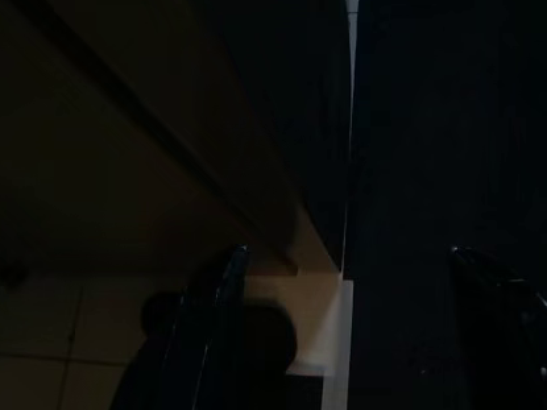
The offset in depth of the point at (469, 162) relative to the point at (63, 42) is 484 mm.
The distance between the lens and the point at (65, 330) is 730 mm.
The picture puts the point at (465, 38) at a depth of 724 mm.
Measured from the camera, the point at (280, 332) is 626 mm away.
